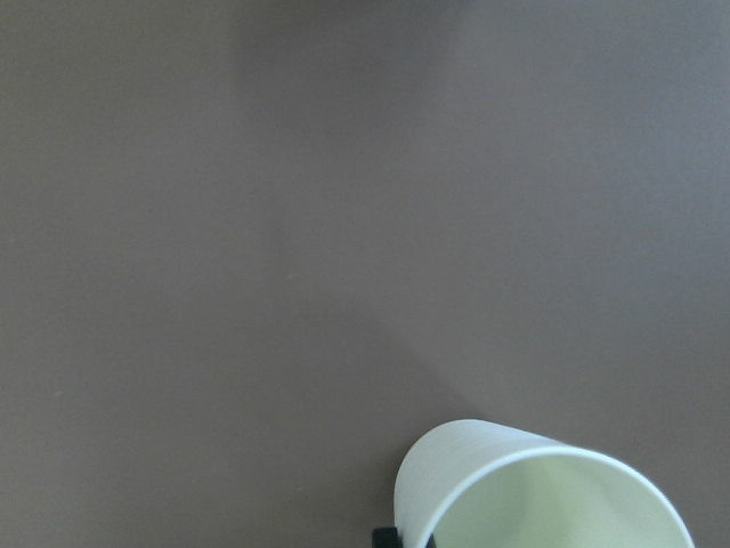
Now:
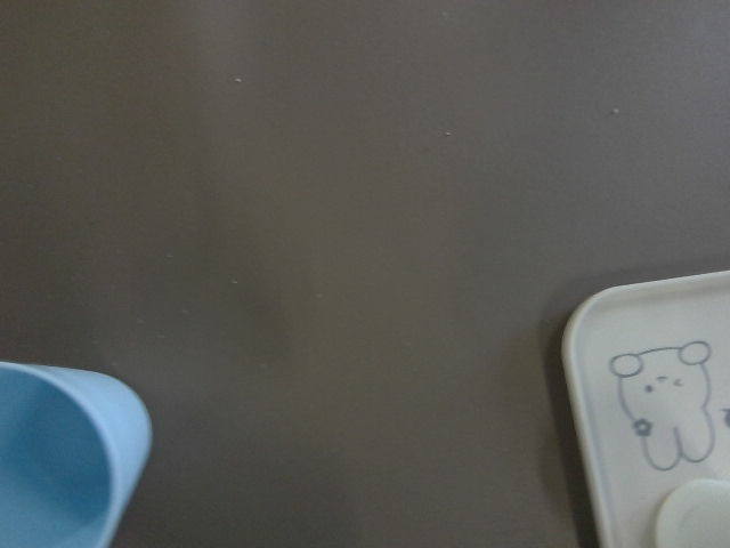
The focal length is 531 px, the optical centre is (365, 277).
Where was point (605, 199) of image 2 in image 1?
out of view
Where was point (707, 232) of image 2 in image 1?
out of view
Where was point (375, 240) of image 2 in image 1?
out of view
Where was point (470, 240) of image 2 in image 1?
out of view
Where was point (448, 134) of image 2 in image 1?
out of view
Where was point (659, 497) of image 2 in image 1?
out of view
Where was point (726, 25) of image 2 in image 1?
out of view
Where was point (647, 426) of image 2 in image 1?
out of view
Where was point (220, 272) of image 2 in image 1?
out of view
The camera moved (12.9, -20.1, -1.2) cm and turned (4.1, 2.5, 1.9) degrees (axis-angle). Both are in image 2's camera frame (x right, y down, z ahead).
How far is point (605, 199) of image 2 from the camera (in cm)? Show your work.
Match in image 1: out of view, so can't triangulate
Depth ~ 28.8 cm
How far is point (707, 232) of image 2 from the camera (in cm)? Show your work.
Match in image 1: out of view, so can't triangulate
Depth ~ 29.5 cm
